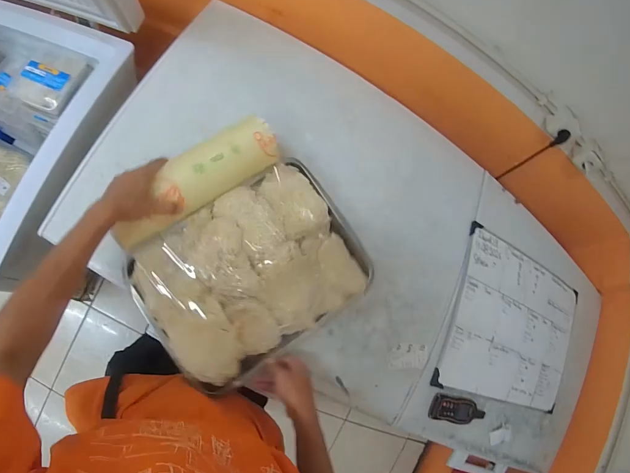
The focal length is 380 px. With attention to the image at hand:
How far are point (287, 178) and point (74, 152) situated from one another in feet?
1.525

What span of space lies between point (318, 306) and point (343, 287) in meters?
0.062

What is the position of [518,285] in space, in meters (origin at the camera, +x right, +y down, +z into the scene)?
(0.582, 0.136, 0.934)

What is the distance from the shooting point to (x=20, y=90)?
620 mm

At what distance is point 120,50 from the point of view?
69.8cm

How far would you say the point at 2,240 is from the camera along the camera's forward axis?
0.553 meters

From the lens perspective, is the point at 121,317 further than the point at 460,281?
Yes

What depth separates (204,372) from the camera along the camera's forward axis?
54.3 cm

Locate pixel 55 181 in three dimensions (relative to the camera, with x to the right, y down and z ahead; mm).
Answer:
(-533, -113, 638)

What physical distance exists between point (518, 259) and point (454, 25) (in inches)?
24.58

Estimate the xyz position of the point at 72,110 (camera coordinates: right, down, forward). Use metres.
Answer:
(-0.516, -0.279, 0.659)

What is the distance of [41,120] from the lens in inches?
28.89

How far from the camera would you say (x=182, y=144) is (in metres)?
0.679

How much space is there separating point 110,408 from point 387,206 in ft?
2.168

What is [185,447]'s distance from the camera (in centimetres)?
31.7

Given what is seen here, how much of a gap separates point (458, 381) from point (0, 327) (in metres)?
0.886

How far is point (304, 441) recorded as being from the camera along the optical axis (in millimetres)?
498

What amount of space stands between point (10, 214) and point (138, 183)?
354 millimetres

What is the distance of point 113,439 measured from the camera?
31.5 centimetres
